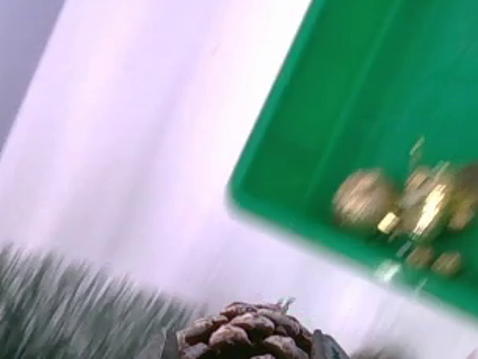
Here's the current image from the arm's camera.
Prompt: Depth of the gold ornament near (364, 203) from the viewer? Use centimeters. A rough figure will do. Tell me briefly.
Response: Maybe 36 centimetres.

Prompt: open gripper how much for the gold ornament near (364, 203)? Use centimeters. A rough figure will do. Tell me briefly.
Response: About 4 centimetres.

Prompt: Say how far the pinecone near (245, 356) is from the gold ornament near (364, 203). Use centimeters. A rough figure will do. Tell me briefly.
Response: ~23 centimetres

